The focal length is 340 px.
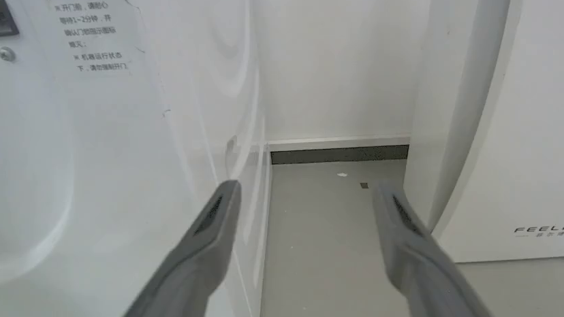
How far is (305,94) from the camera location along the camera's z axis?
0.779 metres

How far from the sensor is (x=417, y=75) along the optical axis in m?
0.724

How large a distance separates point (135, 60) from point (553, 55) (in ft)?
1.303

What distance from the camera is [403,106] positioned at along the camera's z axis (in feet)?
2.523

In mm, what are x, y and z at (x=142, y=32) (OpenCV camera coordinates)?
(-77, -70, 193)

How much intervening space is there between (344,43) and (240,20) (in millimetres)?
273

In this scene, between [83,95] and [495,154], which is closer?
[83,95]

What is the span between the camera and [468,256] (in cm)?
55.7

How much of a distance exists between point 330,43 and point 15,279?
63.5 centimetres

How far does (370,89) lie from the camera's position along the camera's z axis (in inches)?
29.75

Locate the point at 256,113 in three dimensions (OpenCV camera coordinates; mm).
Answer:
(-46, -82, 619)

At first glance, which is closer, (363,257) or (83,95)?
(83,95)

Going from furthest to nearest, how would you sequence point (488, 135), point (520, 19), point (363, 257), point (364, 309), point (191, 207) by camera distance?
point (363, 257) > point (364, 309) > point (488, 135) > point (520, 19) > point (191, 207)

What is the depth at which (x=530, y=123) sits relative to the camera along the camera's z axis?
38.2cm

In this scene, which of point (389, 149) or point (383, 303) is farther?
point (389, 149)

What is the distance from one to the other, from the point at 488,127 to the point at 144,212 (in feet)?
1.266

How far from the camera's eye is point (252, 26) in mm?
640

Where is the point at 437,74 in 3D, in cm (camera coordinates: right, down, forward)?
(22.9, -12.4, 48.5)

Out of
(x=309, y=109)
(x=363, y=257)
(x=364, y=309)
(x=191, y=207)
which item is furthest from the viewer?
(x=309, y=109)

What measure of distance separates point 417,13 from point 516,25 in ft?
1.199

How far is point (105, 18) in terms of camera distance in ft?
0.615

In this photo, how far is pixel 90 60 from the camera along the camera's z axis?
0.201m

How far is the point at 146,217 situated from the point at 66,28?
14.5 centimetres
